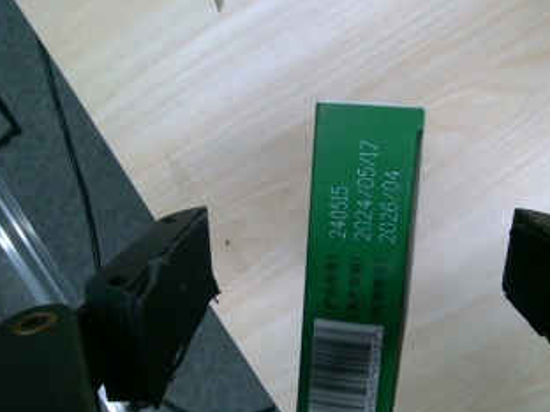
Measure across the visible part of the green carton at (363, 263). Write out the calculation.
Physical span: about 2.7 cm
Edges: (308, 260), (410, 267)
Span in the image = sqrt((410 - 308)^2 + (267 - 260)^2) = 102 px
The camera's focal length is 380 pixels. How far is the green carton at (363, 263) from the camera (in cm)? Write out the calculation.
Distance = focal length * physical span / span in the image = 380 * 2.7 / 102 = 10.1 cm
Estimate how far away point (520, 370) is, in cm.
24.9
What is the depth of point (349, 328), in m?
0.105
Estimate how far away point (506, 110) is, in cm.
22.8
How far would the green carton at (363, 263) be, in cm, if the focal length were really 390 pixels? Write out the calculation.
Distance = focal length * physical span / span in the image = 390 * 2.7 / 102 = 10.3 cm
